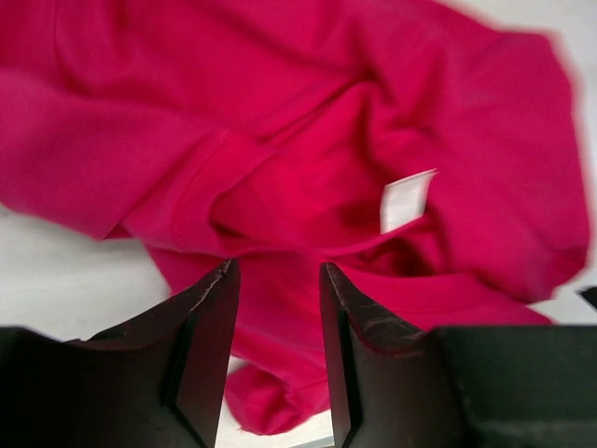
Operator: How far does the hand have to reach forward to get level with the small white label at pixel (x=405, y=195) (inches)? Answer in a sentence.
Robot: The fingertips would draw level with the small white label at pixel (x=405, y=195) after a forward move of 1.9 inches.
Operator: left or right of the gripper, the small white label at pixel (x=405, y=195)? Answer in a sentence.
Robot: The small white label at pixel (x=405, y=195) lies to the gripper's right.
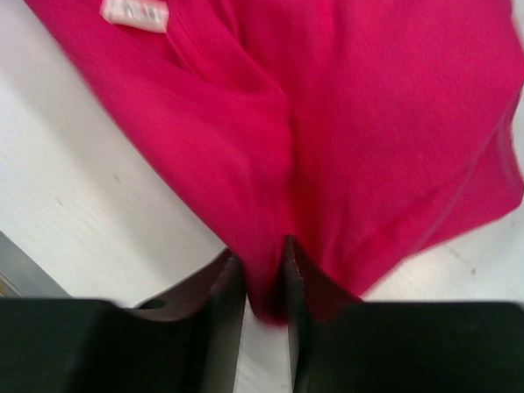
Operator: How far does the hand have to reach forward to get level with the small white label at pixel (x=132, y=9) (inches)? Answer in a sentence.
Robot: The fingertips would draw level with the small white label at pixel (x=132, y=9) after a forward move of 4.7 inches.
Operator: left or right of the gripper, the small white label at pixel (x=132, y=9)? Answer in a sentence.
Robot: The small white label at pixel (x=132, y=9) lies to the gripper's left.
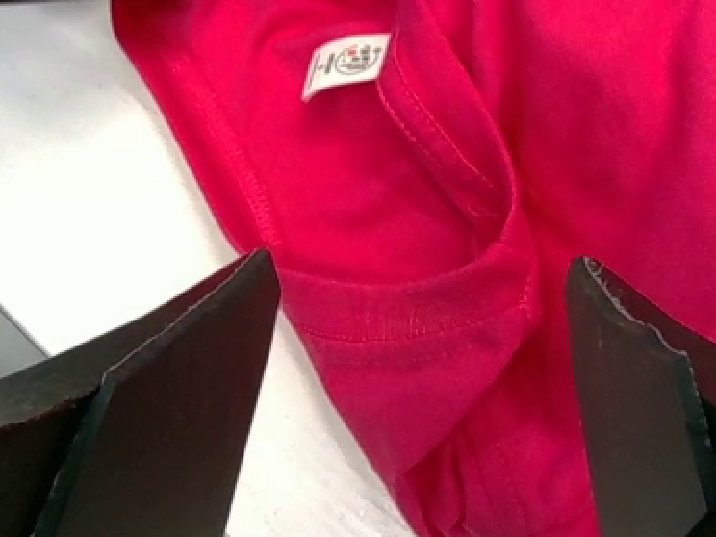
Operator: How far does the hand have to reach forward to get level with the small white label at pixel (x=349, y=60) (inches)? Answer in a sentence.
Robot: The fingertips would draw level with the small white label at pixel (x=349, y=60) after a forward move of 4.7 inches.
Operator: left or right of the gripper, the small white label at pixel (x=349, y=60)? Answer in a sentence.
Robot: The small white label at pixel (x=349, y=60) lies to the gripper's left.
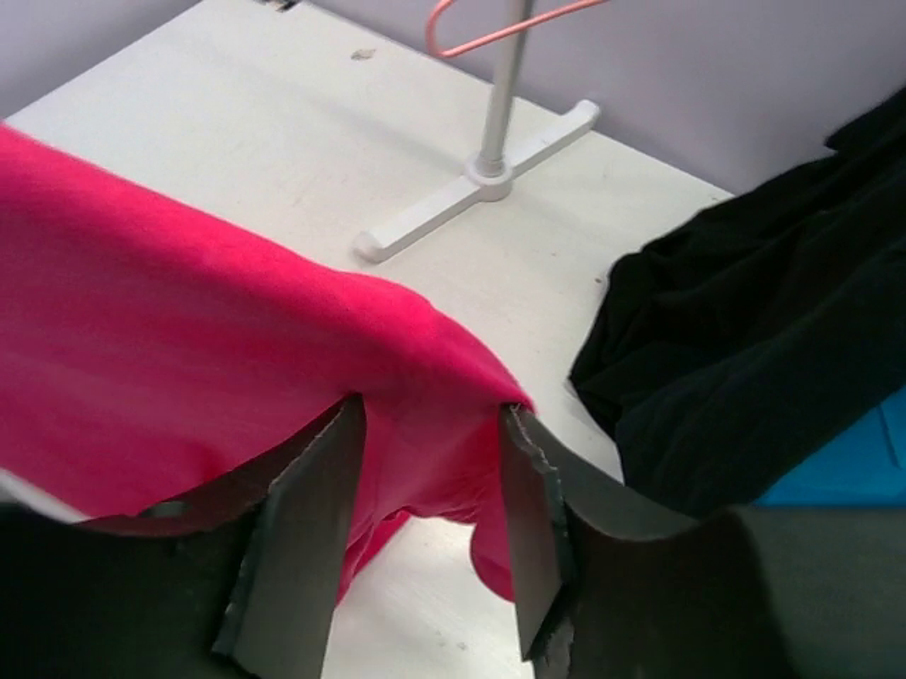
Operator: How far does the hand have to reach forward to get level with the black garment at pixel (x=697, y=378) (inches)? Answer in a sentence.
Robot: The fingertips would draw level with the black garment at pixel (x=697, y=378) after a forward move of 4.5 inches.
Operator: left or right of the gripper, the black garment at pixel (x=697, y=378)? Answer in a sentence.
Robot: The black garment at pixel (x=697, y=378) lies to the gripper's right.
